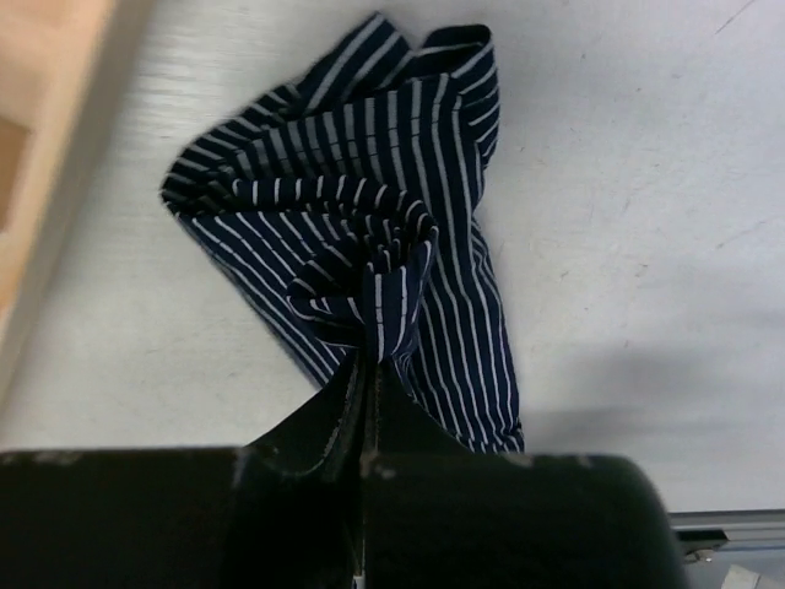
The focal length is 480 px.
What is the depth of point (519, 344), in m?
0.251
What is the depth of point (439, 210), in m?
0.183
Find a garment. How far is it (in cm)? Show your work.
Pixel: (331, 196)
Edges: (204, 248), (479, 229)
Apparent size = √((479 - 204)² + (248 - 229)²) = 276 px
Real size ≈ 10.6 cm
Distance = focal length · real size / apparent size = 480 · 10.6 / 276 = 18.4 cm
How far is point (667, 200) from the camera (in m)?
0.196
